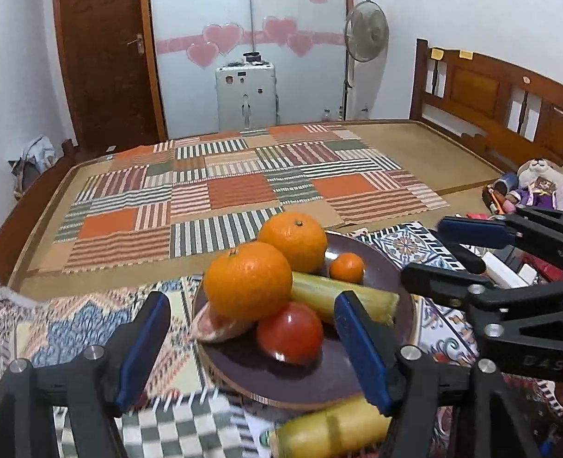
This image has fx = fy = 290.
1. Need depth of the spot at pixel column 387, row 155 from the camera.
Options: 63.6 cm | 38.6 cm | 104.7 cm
104.7 cm
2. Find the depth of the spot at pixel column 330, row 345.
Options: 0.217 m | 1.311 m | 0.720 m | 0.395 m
0.217 m
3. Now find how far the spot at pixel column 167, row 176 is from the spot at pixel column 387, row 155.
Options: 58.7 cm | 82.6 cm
82.6 cm
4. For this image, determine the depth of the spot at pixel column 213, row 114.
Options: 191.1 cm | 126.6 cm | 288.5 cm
191.1 cm
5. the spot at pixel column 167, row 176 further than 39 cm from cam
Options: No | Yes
Yes
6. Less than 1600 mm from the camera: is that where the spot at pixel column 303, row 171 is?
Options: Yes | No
Yes
